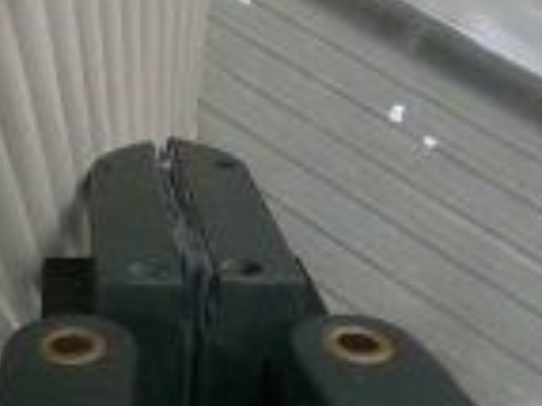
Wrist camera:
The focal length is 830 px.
### how about the spot at (502,32), is it farther than 300 mm from the camera
Answer yes or no.
No

### Report the depth value at the spot at (464,275). Tell me briefly.
The camera depth at the spot at (464,275) is 176 mm.

### The spot at (521,206) — depth? Tell me briefly.
The depth of the spot at (521,206) is 184 mm.

### Camera-to-spot at (361,214) range? Tell me briefly.
The spot at (361,214) is at a depth of 178 mm.

### Check whether the distance from the camera to the spot at (433,138) exceeds 400 mm. Answer yes or no.
No

